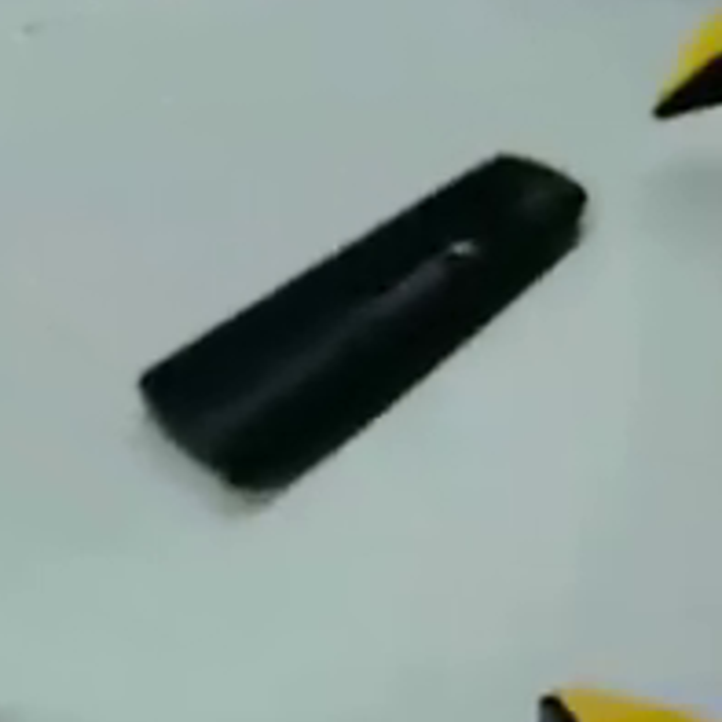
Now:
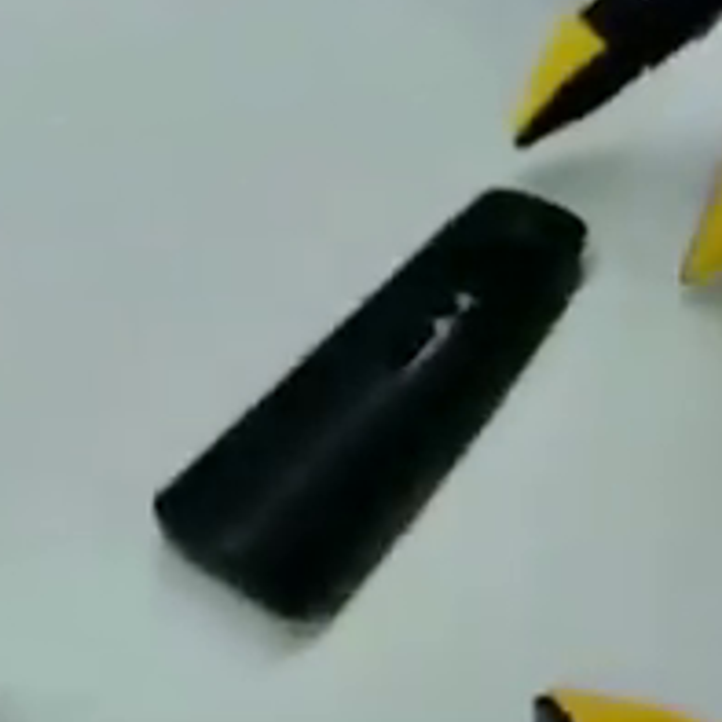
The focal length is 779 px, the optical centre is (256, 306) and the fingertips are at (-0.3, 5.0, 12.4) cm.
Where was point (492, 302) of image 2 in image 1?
[486, 251]
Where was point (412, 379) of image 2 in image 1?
[393, 307]
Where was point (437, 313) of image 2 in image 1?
[429, 254]
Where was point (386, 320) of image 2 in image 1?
[380, 255]
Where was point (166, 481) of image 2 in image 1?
[154, 372]
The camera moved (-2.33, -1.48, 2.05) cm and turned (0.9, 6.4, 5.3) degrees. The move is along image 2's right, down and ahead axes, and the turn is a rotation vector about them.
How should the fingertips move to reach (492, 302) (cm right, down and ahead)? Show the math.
Same point in image 1: (486, 251)
Lens distortion: small
With the camera's turn undone = (486, 251) rotated by (-0.9, -6.4, -5.3) degrees = (389, 248)
Shift in x = 389 - 492 = -103 px
Pixels from centre = 389 - 256 = 133 px
Depth = (focal length * move right - pixels from centre * move ahead) / shift = (779 * (-2.33) - 133 * 2.05) / (-103) = (-1815.07 - 272.65) / (-103) = -2087.72 / (-103) = 20.3 cm
Right of the camera: about 6.4 cm
Down from the camera: about -0.1 cm
From the fingertips = (right, down, depth) - fingertips = (6.4, -0.1, 20.3) - (-0.3, 5.0, 12.4) = (6.7, -5.1, 7.9) cm
Between the fingers? no
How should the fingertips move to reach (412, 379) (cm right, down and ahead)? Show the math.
Same point in image 1: (393, 307)
Lens distortion: small
With the camera's turn undone = (393, 307) rotated by (-0.9, -6.4, -5.3) degrees = (305, 311)
Shift in x = 305 - 412 = -107 px
Pixels from centre = 305 - 256 = 49 px
Depth = (focal length * move right - pixels from centre * move ahead) / shift = (779 * (-2.33) - 49 * 2.05) / (-107) = (-1815.07 - 100.45) / (-107) = -1915.52 / (-107) = 17.9 cm
Right of the camera = (x - centre x) * depth / focal length = (412 - 256) * 17.9 / 779 = 3.6 cm
Down from the camera = (y - centre y) * depth / focal length = (379 - 306) * 17.9 / 779 = 1.7 cm
From the fingertips = (right, down, depth) - fingertips = (3.6, 1.7, 17.9) - (-0.3, 5.0, 12.4) = (3.9, -3.3, 5.5) cm
Between the fingers? no
